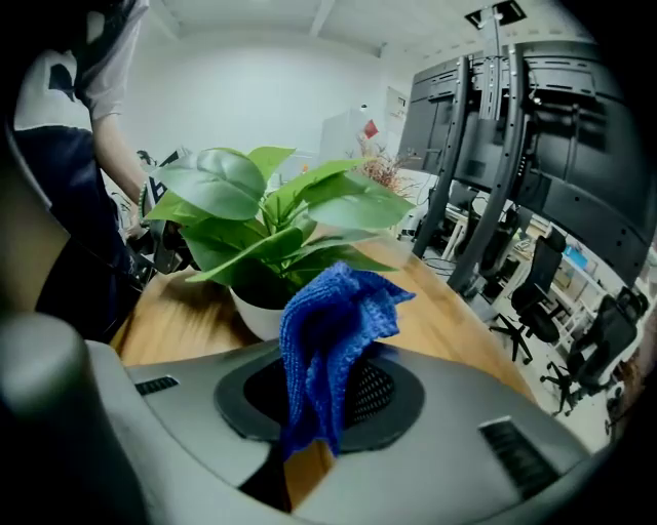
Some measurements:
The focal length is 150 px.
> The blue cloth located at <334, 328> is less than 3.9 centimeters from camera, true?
No.
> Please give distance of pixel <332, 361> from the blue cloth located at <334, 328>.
About 1.9 centimeters.
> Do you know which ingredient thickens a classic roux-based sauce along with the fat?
Flour
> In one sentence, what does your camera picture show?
It shows a blue cloth at the gripper in front of a potted green plant on a wooden surface, with a person and an office-like room around it.
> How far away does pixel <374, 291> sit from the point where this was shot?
About 8.2 centimeters.
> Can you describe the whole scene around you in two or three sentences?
A blue textured cloth is at my gripper, in front of a leafy green plant in a white pot on a wooden surface. Someone in dark and white clothing stands on the left. Behind, there are large black screens on a stand, black office chairs and desks in a white-walled room.
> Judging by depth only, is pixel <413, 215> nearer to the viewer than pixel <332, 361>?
No.
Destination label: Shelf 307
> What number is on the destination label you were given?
The destination label says Shelf 307.
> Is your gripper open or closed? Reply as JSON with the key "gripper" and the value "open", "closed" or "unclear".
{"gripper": "unclear"}
